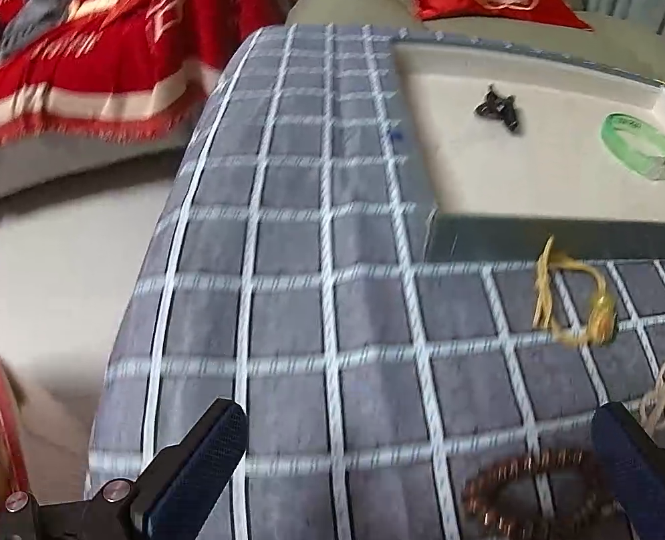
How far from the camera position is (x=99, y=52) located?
0.700m

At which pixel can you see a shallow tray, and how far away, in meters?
(600, 232), 0.171 meters

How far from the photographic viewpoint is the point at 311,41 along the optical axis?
0.361 m

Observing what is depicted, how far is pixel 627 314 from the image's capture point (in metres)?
0.170

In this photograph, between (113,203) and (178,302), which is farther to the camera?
(113,203)

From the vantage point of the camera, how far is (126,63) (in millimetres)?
709

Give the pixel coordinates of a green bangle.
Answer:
(640, 149)

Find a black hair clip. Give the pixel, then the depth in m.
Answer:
(500, 109), 0.260 m

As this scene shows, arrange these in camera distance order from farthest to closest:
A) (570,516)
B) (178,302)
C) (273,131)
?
(273,131), (178,302), (570,516)

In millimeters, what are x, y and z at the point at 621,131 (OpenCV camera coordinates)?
(234, -121, 267)

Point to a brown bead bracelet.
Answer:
(533, 496)

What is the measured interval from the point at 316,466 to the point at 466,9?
850 mm

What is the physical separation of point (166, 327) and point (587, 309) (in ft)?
0.658

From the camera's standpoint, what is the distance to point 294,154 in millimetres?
247

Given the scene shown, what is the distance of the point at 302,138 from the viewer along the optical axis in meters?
0.256

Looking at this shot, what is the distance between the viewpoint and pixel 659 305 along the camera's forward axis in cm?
17.2

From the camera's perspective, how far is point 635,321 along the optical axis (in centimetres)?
16.8

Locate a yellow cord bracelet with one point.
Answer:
(580,303)

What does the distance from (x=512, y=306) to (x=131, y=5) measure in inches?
38.90

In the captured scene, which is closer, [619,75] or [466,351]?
[466,351]

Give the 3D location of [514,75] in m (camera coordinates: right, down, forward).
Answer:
(0.150, -0.172, 0.305)

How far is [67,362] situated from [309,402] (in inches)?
34.20
